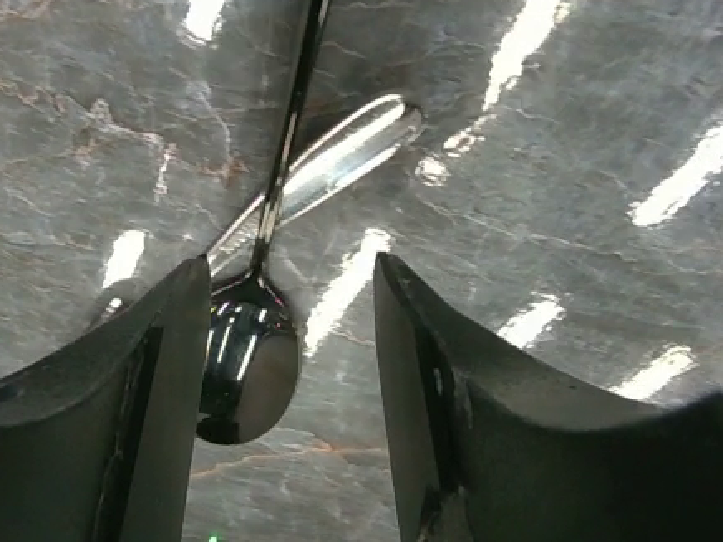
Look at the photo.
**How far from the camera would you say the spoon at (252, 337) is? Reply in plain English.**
Around 18.3 cm.

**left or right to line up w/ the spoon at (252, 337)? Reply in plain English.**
Left, judging by the image.

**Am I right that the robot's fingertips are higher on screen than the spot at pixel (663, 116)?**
No.

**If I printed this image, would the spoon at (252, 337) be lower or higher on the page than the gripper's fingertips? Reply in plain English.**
In the image, the spoon at (252, 337) appears lower than the gripper's fingertips.

